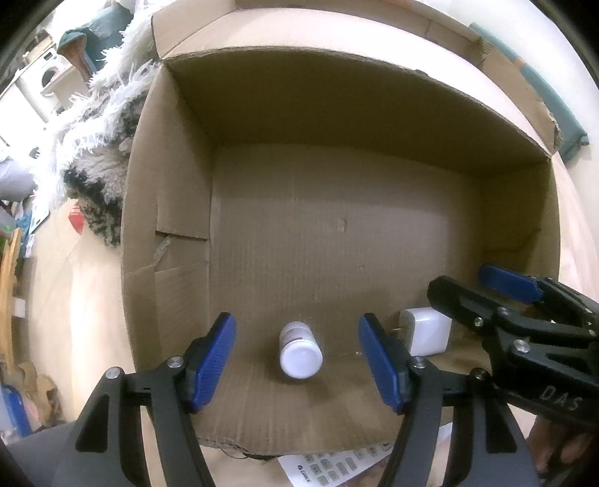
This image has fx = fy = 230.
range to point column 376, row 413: 105 millimetres
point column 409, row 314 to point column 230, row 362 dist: 148 millimetres
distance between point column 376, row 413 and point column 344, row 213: 145 millimetres
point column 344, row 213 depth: 178 millimetres
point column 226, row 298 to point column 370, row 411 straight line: 131 millimetres
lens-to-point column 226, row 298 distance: 173 millimetres
